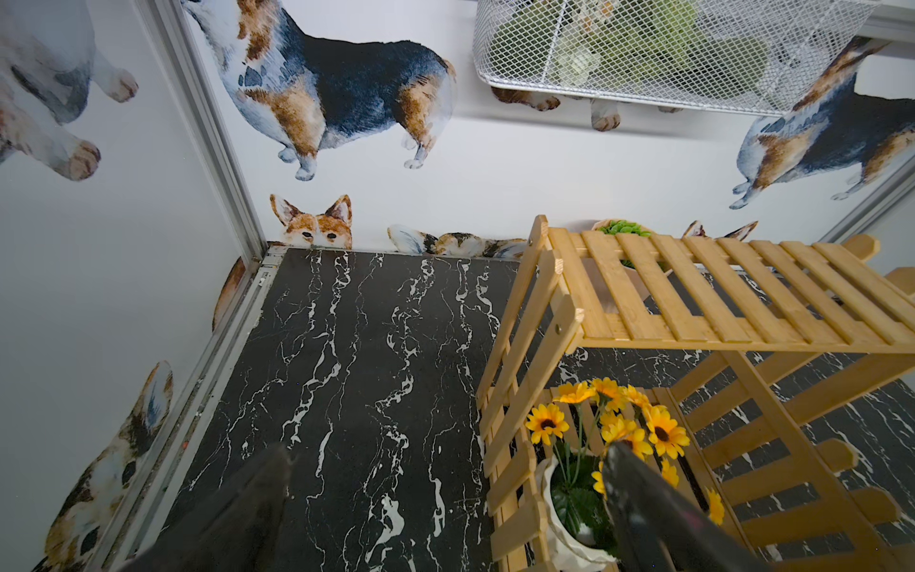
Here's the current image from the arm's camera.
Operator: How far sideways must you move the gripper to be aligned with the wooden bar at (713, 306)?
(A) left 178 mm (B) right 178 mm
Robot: (B)
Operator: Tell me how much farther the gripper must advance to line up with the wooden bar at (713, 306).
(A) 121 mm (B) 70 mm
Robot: (A)
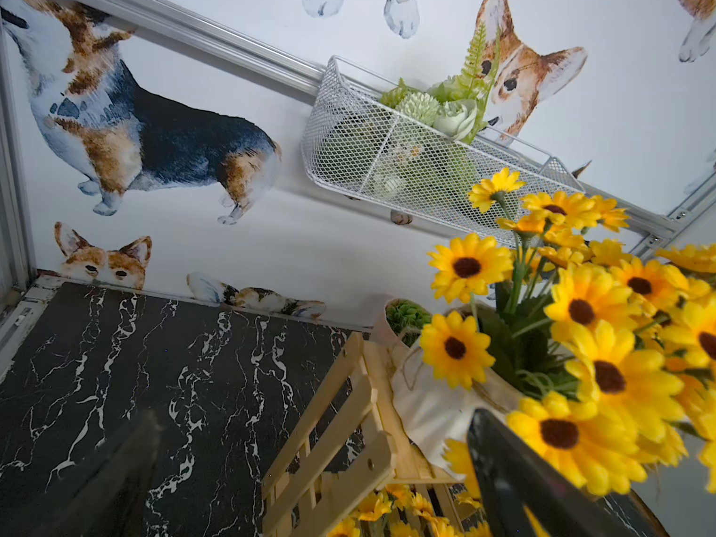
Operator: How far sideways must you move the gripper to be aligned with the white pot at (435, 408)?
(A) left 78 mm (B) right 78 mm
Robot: (B)
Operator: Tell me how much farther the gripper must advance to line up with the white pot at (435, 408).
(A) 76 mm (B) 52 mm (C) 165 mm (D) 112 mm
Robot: (A)
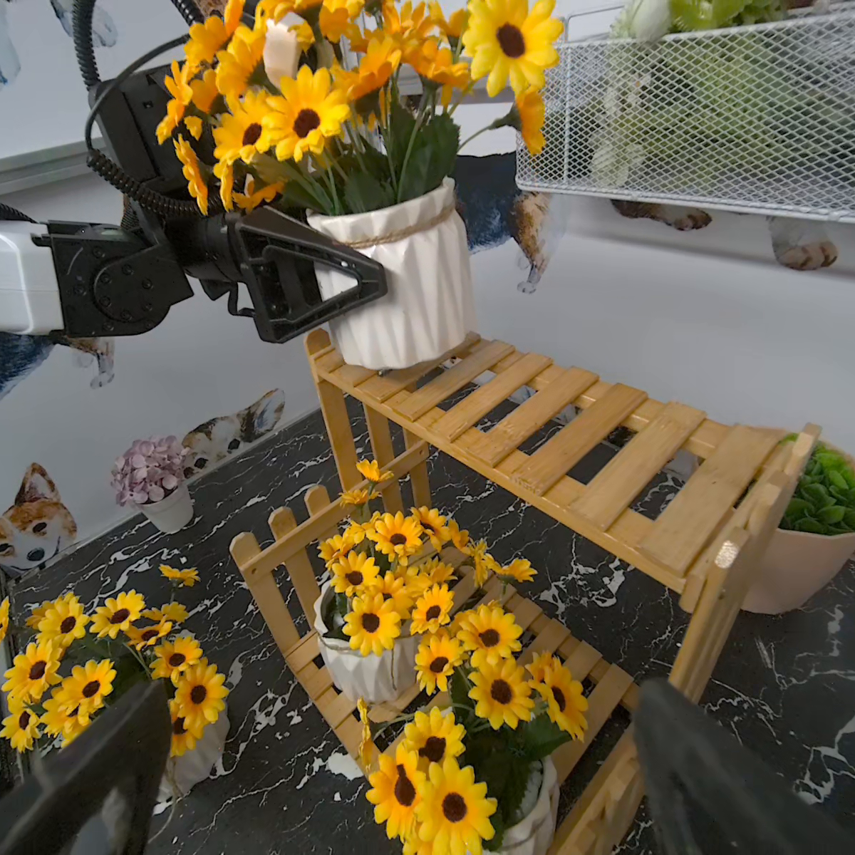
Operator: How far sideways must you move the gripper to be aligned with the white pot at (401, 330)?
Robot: Left 3 mm.
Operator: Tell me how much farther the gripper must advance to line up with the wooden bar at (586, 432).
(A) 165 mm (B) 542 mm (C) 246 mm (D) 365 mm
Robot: (A)
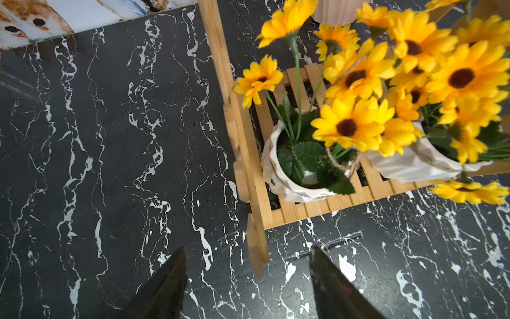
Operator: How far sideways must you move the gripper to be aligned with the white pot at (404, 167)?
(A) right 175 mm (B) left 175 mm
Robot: (A)
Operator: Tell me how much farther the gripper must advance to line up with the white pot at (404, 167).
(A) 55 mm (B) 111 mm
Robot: (B)
